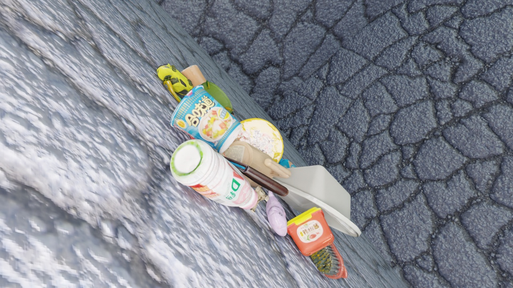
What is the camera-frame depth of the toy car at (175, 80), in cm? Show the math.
Edges: (160, 65), (188, 91)
Real size across the view ≈ 9.6 cm
Size in pixels = √((188 - 160)² + (91 - 65)²) = 38 px
Focal length ≈ 370 px
Depth = focal length × real size / size in pixels = 370 × 9.6 / 38 = 93.5 cm
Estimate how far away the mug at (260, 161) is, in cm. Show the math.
Edges: (229, 146), (290, 175)
Real size across the view ≈ 14.7 cm
Size in pixels = √((290 - 229)² + (175 - 146)²) = 68 px
Depth = focal length × real size / size in pixels = 370 × 14.7 / 68 = 80.0 cm
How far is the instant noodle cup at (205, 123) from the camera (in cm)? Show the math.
Edges: (181, 99), (230, 145)
Real size across the view ≈ 12.6 cm
Size in pixels = √((230 - 181)² + (145 - 99)²) = 67 px
Depth = focal length × real size / size in pixels = 370 × 12.6 / 67 = 69.6 cm
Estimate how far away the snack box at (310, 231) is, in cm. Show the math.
Edges: (301, 213), (320, 249)
Real size across the view ≈ 9.0 cm
Size in pixels = √((320 - 301)² + (249 - 213)²) = 41 px
Depth = focal length × real size / size in pixels = 370 × 9.0 / 41 = 81.2 cm
